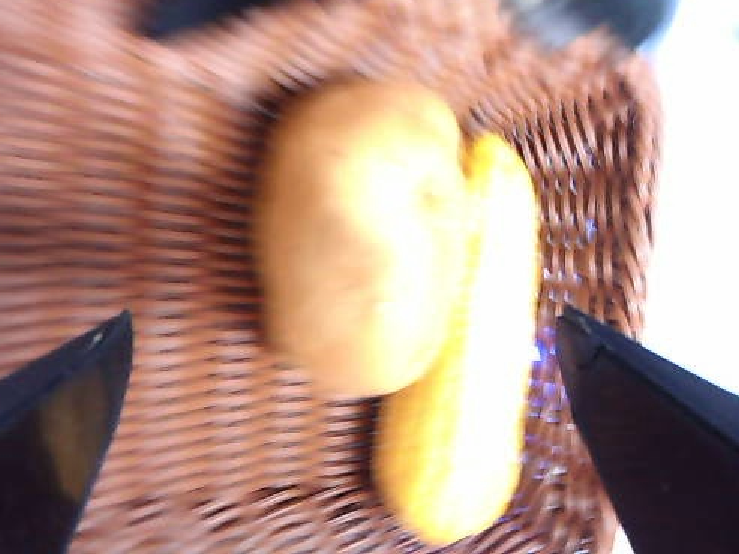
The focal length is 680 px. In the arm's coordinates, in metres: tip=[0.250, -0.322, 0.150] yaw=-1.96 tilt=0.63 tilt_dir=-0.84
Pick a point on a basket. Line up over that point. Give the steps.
Basket: pixel (57, 160)
Spot straight below the gripper: (269, 335)
Error right in the image ~ -0.062 m
Error up in the image ~ 0.049 m
Image right, in the arm's axes = (cos(yaw), sin(yaw)) = (cos(-1.96), sin(-1.96)) = (-0.379, -0.925)
Image up, in the arm's axes = (-sin(yaw), cos(yaw)) = (0.925, -0.379)
Move = error right * image right + error up * image up = -0.062 * (-0.379, -0.925) + 0.049 * (0.925, -0.379) = (0.069, 0.039) m
New position = tip + move = (0.250, -0.322) + (0.069, 0.039) = (0.319, -0.283) m
Length of the move = sqrt(0.069**2 + 0.039**2) = 0.079 m
Lined up to begin with (within 0.02 m)? 0.079 >= 0.02, so no
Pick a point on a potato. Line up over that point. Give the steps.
Potato: pixel (360, 213)
Spot straight below the gripper: (269, 335)
Error right in the image ~ 0.020 m
Error up in the image ~ 0.034 m
Image right, in the arm's axes = (cos(yaw), sin(yaw)) = (cos(-1.96), sin(-1.96)) = (-0.379, -0.925)
Image up, in the arm's axes = (-sin(yaw), cos(yaw)) = (0.925, -0.379)
Move = error right * image right + error up * image up = 0.020 * (-0.379, -0.925) + 0.034 * (0.925, -0.379) = (0.024, -0.031) m
New position = tip + move = (0.250, -0.322) + (0.024, -0.031) = (0.274, -0.353) m
Length of the move = sqrt(0.024**2 + (-0.031)**2) = 0.039 m
Lined up to begin with (within 0.02 m)? 0.039 >= 0.02, so no
